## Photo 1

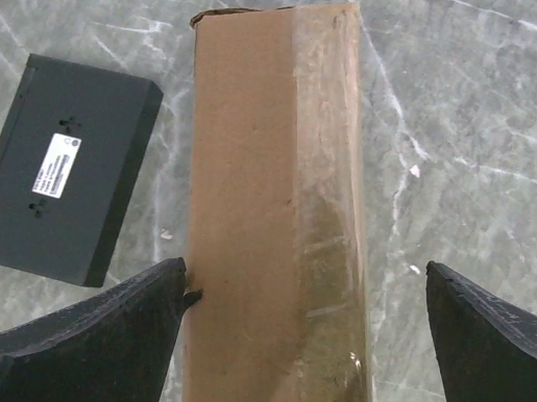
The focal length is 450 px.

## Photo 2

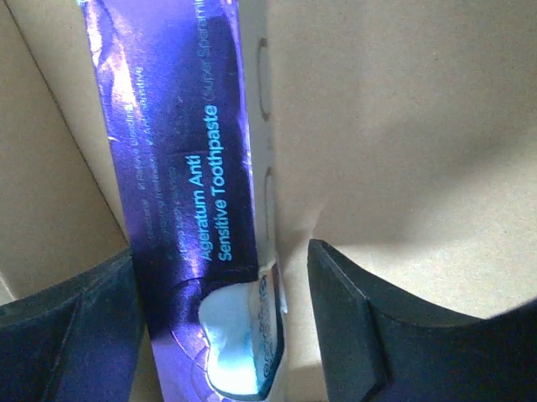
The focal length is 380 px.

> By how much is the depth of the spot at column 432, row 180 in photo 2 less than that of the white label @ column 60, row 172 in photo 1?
7.9 inches.
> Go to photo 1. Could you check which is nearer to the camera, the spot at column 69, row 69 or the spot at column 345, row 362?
The spot at column 345, row 362.
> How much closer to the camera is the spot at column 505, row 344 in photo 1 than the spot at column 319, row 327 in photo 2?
2.0 inches.
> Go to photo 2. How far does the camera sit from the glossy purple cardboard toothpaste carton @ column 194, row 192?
4.2 inches.
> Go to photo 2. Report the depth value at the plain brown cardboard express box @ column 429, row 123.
5.4 inches.
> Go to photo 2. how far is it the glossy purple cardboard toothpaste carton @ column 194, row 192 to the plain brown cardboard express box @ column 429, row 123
3.5 inches.
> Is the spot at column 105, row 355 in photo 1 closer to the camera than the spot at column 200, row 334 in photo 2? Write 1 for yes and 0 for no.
1
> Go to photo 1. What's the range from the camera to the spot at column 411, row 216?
12.9 inches.
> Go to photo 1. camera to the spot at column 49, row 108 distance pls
14.0 inches.
